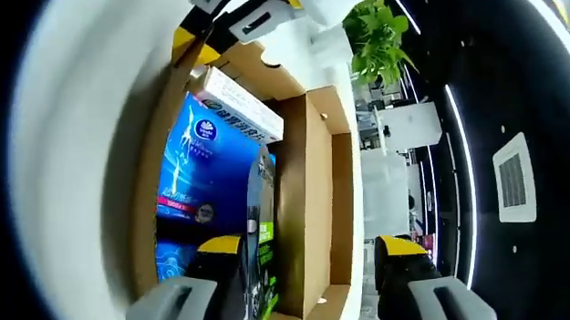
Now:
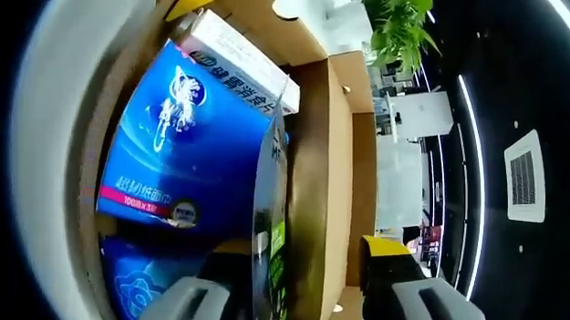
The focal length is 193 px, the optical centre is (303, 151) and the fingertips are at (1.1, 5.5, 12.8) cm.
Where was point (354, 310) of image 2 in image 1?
[337, 303]
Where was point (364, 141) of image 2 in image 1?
[342, 159]
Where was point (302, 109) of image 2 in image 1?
[285, 137]
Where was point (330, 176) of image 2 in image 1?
[308, 188]
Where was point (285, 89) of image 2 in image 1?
[271, 123]
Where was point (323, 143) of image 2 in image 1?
[302, 163]
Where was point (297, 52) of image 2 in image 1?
[281, 90]
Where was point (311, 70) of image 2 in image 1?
[292, 104]
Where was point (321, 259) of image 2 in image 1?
[302, 257]
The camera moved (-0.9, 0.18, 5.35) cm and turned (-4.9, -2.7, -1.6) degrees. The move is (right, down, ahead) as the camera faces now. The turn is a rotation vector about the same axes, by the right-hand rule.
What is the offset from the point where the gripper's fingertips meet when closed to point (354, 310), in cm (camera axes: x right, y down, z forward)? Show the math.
Match in image 1: (337, 303)
Lens distortion: too large to triangulate
Estimated depth ≈ 17.3 cm
Right of the camera ≈ 6.3 cm
Down from the camera ≈ 19.9 cm
From the fingertips = (right, down, depth) - fingertips = (6.3, 19.9, 17.3) - (1.1, 5.5, 12.8) = (5.2, 14.4, 4.5) cm
Between the fingers? no
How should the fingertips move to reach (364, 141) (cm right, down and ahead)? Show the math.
Match in image 1: (342, 159)
Lens distortion: too large to triangulate
Estimated depth ≈ 30.3 cm
Right of the camera ≈ 9.9 cm
Down from the camera ≈ -1.6 cm
From the fingertips = (right, down, depth) - fingertips = (9.9, -1.6, 30.3) - (1.1, 5.5, 12.8) = (8.8, -7.1, 17.5) cm
Between the fingers? no
